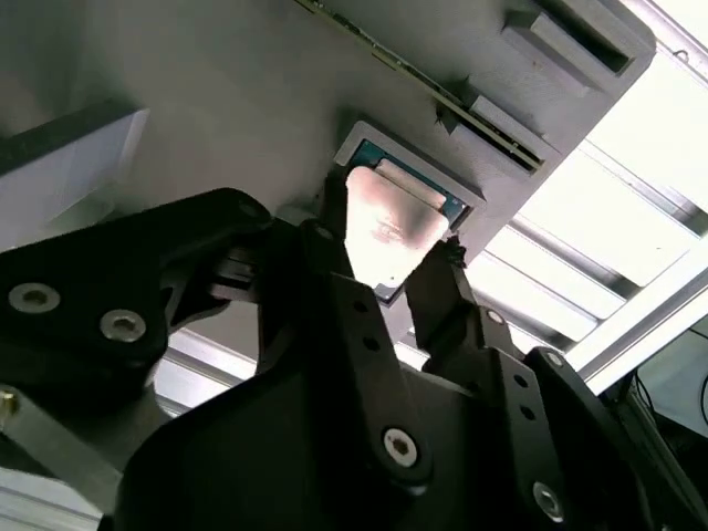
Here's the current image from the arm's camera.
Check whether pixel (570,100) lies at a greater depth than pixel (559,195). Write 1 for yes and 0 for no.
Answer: 0
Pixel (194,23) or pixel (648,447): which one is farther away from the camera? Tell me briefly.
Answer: Pixel (648,447), by depth.
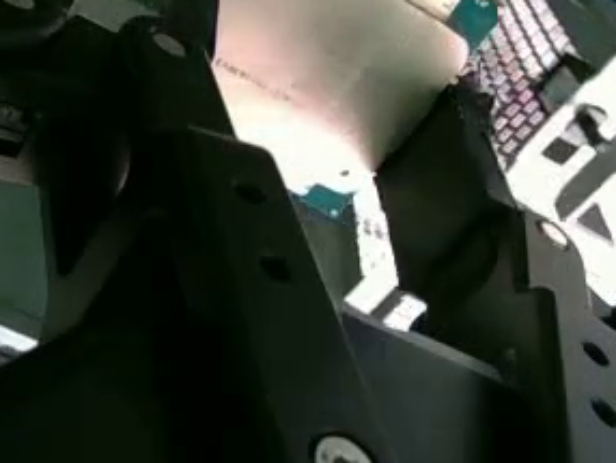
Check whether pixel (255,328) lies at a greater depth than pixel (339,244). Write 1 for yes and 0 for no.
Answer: 0
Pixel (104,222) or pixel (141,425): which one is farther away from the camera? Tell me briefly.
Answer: Pixel (104,222), by depth.
